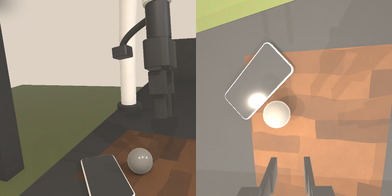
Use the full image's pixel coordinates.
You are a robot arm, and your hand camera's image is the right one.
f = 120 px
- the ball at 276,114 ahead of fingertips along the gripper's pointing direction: 6 cm
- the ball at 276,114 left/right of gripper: left
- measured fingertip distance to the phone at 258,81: 16 cm
